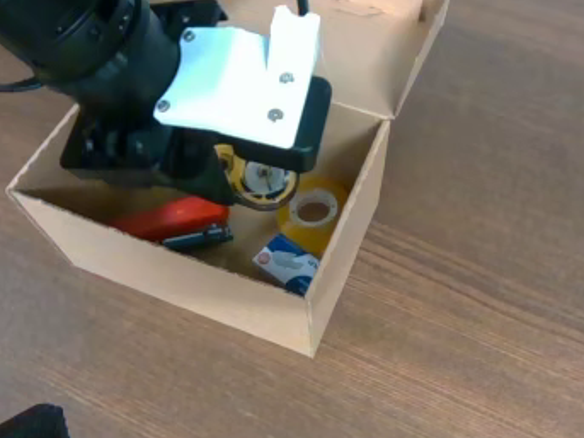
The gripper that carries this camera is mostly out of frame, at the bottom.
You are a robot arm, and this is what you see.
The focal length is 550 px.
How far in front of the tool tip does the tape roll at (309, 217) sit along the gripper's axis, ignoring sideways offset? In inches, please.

12.1

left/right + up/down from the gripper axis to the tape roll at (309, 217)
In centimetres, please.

2.2 to the left, 9.1 down

